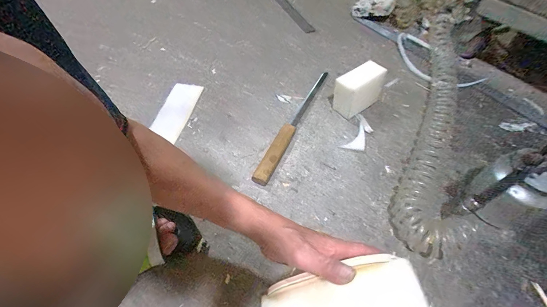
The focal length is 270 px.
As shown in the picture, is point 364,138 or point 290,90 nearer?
point 364,138

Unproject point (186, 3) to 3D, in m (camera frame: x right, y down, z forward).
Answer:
(-0.352, -0.609, 1.082)

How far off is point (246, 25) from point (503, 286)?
1.03 meters

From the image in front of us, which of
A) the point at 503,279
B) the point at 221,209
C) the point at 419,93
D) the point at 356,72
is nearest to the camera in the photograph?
the point at 221,209

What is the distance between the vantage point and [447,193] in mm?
524

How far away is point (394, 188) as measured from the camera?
533 mm

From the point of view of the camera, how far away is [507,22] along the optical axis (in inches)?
27.86

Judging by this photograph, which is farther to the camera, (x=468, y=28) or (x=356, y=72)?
(x=468, y=28)

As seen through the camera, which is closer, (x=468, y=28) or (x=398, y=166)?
(x=398, y=166)

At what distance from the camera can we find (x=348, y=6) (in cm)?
91.5

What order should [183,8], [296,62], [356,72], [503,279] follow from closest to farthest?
1. [503,279]
2. [356,72]
3. [296,62]
4. [183,8]

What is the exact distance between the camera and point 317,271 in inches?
10.51

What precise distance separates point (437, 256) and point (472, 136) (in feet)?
1.01

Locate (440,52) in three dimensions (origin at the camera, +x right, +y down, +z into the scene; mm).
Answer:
(488, -296, 780)

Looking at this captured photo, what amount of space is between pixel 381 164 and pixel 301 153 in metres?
0.17

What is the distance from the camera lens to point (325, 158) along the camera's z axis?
1.907 ft

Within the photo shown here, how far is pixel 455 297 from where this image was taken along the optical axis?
1.388ft

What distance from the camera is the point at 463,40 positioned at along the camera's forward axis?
32.62 inches

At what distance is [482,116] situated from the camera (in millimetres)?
659

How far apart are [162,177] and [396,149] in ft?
1.60

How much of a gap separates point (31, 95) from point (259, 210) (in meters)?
0.28

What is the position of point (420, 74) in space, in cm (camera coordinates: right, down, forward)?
(40.4, -21.7, 73.7)

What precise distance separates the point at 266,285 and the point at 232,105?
0.44m
